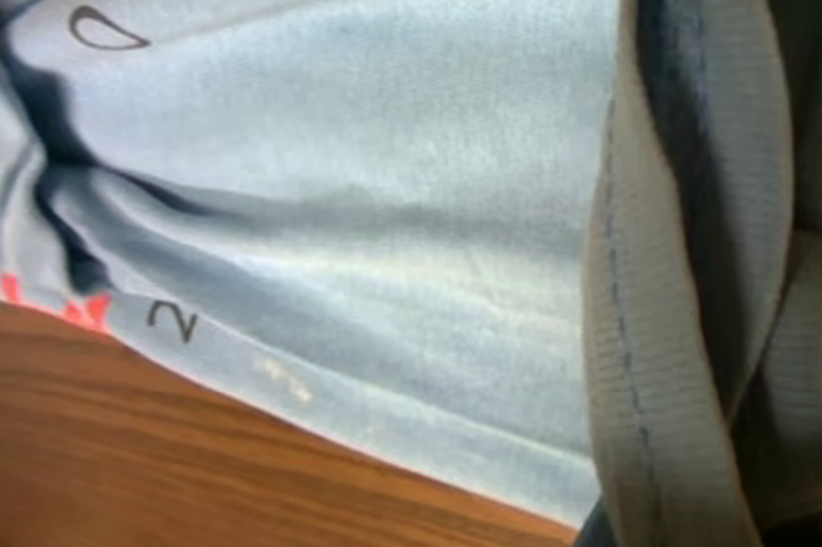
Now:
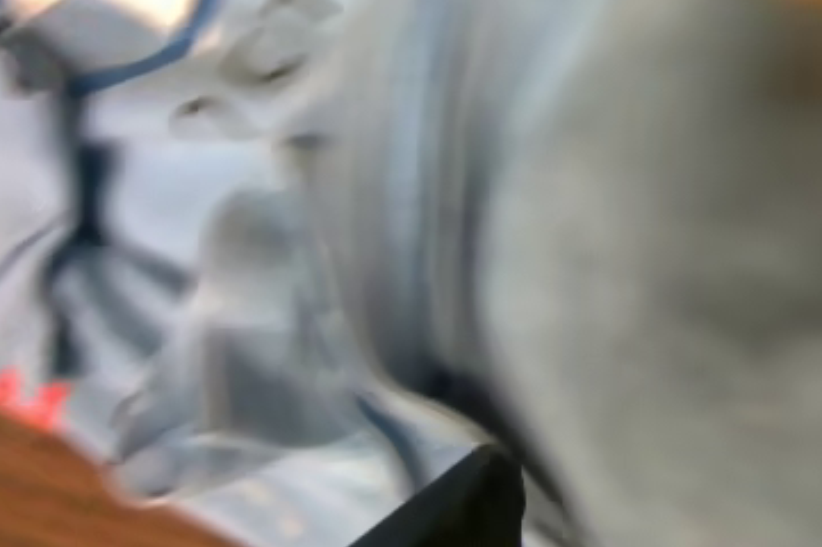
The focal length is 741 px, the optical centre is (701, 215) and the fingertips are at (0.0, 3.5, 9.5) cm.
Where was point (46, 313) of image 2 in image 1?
[54, 232]
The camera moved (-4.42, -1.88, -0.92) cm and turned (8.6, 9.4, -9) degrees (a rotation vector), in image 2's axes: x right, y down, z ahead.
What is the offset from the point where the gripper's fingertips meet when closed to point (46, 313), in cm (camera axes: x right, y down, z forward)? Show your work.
Match in image 1: (54, 232)
Lens distortion: small
With the camera's turn undone = (54, 232) rotated by (-8.6, -9.4, 9) degrees = (-205, 225)
Parallax in x = -205 − 46 = -251 px
Pixels from centre = -205 − 701 = -906 px
Depth = (focal length × move right − pixels from centre × move ahead) / parallax = (741 × (-4.42) − (-906) × (-0.92)) / (-251) = (-3275.22 − 833.52) / (-251) = -4108.74 / (-251) = 16.4 cm
Right of the camera ≈ -14.7 cm
Down from the camera ≈ 2.2 cm
Offset = (right, down, depth) − fingertips = (-14.7, 2.2, 16.4) − (0.0, 3.5, 9.5) = (-14.7, -1.3, 6.9) cm
Would the fingertips close on that exact spot? no
